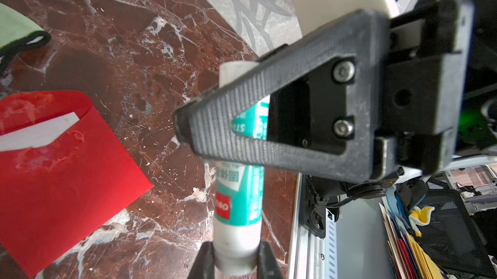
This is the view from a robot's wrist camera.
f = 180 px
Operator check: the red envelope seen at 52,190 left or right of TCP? Left.
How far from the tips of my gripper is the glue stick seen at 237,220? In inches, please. 1.1 in.
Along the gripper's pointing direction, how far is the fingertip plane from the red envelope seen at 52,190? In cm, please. 6.8 cm.
